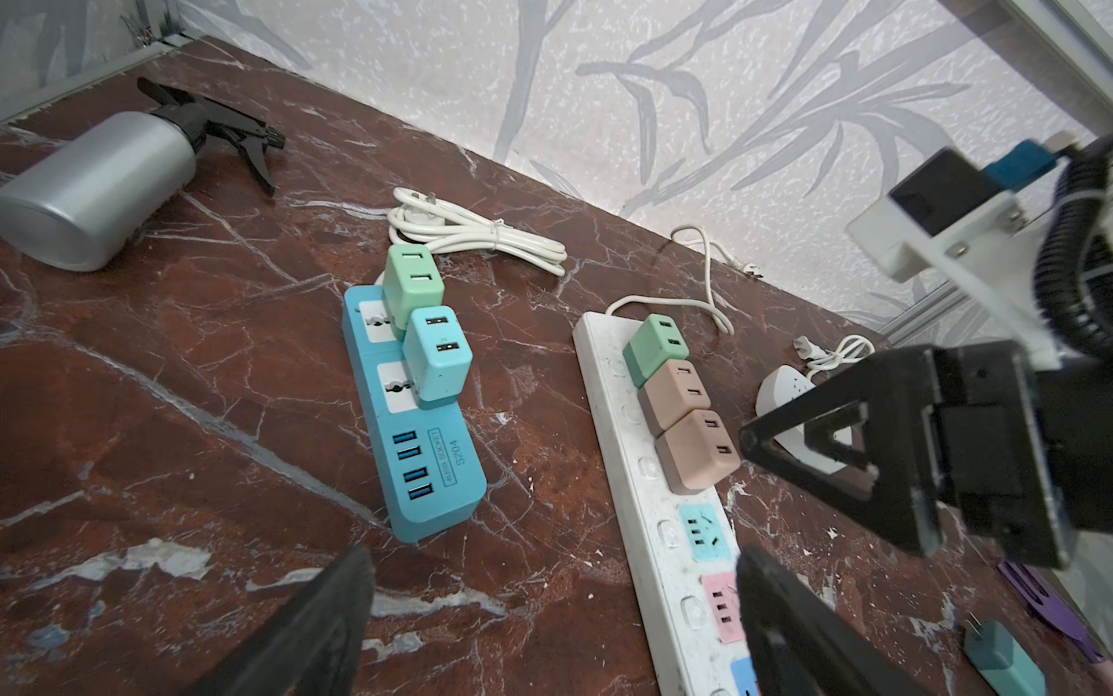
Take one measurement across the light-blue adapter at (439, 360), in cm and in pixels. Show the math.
Physical size ≈ 5.3 cm
Opposite edges: (426, 307), (449, 400)
Size in pixels = sqrt((449 - 426)^2 + (400 - 307)^2) = 96 px
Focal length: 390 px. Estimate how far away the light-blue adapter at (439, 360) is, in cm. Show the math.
Distance = focal length * physical size / size in pixels = 390 * 5.3 / 96 = 21.5 cm
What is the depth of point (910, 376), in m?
0.14
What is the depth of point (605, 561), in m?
0.26
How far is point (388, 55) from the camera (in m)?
0.47
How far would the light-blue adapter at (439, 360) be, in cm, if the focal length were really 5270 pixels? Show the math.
Distance = focal length * physical size / size in pixels = 5270 * 5.3 / 96 = 290.9 cm
